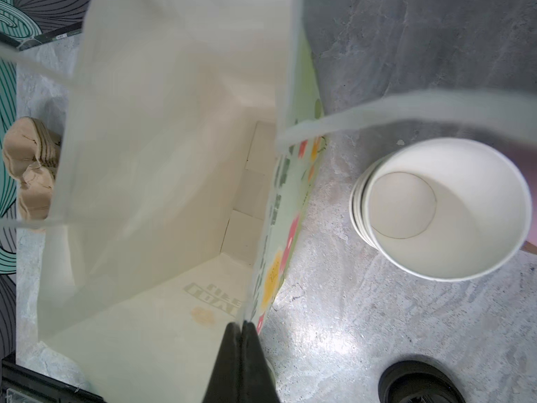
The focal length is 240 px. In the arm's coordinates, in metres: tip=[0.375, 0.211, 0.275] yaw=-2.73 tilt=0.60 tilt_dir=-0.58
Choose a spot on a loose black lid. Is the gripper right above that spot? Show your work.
Loose black lid: at (422, 388)
Spot straight below the gripper: (237, 335)
Error right in the picture ≈ 0.139 m
Error up in the picture ≈ -0.148 m
Picture right, in the arm's axes = (cos(yaw), sin(yaw)) = (cos(-2.73), sin(-2.73)) = (-0.916, -0.400)
Picture up, in the arm's axes = (-sin(yaw), cos(yaw)) = (0.400, -0.916)
Move = error right · picture right + error up · picture up = 0.139 · (-0.916, -0.400) + (-0.148) · (0.400, -0.916) = (-0.187, 0.080) m
Goal = tip + move = (0.375, 0.211) + (-0.187, 0.080) = (0.188, 0.291) m
Length of the move = √((-0.187)² + 0.080²) = 0.203 m
Lined up (within 0.02 m)? 0.203 ≥ 0.02, so no
